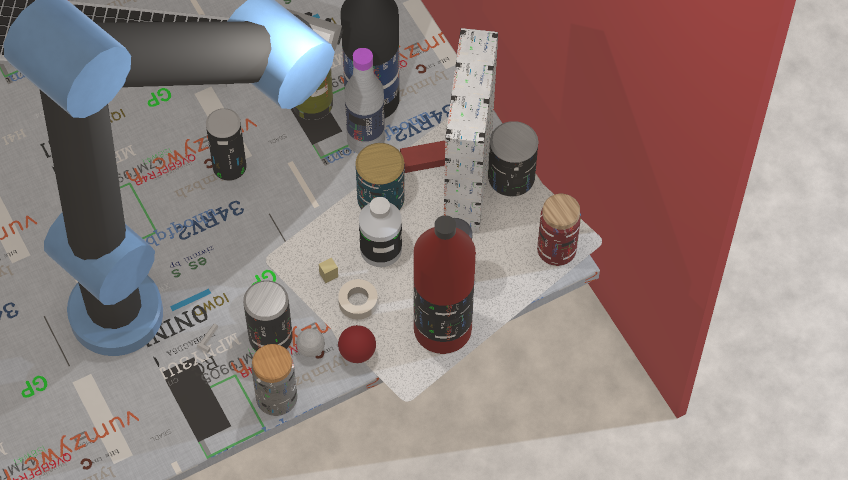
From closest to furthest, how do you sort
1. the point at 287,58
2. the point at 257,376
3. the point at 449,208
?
the point at 287,58 < the point at 257,376 < the point at 449,208

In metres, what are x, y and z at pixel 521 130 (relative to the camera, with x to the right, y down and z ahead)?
(0.149, -0.167, 3.208)

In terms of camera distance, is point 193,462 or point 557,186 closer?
point 193,462

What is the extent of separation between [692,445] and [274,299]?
1.151 m

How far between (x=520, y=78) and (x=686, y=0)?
2.846ft

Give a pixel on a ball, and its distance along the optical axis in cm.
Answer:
[310, 342], 310.6 cm

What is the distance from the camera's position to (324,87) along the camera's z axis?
10.752 feet

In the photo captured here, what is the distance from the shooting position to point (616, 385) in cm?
396.0

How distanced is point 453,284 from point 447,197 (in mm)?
241

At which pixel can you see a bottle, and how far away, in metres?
(364, 103), 3.191 metres

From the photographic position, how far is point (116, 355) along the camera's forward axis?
10.280 feet

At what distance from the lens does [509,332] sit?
4.015 m

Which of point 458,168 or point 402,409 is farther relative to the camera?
point 402,409

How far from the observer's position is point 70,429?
307.9 cm

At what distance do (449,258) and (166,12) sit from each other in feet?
2.601

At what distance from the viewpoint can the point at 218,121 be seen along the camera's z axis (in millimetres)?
3186

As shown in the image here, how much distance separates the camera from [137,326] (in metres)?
3.124

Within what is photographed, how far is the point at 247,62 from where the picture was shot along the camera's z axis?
8.999 ft

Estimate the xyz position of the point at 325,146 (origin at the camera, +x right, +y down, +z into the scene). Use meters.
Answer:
(-0.156, -0.148, 3.323)
